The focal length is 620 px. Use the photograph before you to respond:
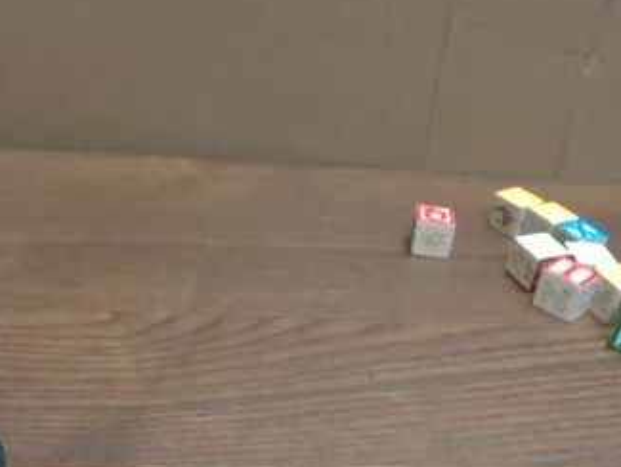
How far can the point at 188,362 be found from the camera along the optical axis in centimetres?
35.8

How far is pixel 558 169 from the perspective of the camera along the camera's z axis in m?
0.64

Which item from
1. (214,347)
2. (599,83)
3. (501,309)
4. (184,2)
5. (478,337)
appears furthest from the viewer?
(599,83)

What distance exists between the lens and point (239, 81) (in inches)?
22.82

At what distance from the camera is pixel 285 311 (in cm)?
40.7

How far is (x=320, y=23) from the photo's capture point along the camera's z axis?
0.56 m

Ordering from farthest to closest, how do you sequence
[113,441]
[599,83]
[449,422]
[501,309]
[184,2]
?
[599,83] > [184,2] > [501,309] > [449,422] > [113,441]

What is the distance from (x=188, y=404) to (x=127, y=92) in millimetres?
352

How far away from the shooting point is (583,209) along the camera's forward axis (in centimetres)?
58.2

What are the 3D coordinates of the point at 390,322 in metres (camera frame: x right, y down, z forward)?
(0.053, 0.058, 0.405)

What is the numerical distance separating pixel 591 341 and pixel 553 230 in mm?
109

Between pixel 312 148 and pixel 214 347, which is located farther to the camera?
pixel 312 148

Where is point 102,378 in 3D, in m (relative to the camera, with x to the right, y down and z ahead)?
(-0.114, 0.079, 0.342)

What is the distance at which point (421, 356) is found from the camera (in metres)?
0.38

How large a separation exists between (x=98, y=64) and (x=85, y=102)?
1.58 inches

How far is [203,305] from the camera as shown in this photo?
1.335ft

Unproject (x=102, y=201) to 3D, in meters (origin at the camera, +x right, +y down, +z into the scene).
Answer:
(-0.173, -0.026, 0.520)

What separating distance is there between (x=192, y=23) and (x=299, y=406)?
14.48 inches

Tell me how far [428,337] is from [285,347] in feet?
0.30

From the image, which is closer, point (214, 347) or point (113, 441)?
point (113, 441)

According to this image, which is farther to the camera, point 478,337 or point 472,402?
point 478,337

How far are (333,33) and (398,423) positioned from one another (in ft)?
1.20

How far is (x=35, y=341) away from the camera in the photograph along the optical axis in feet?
1.19
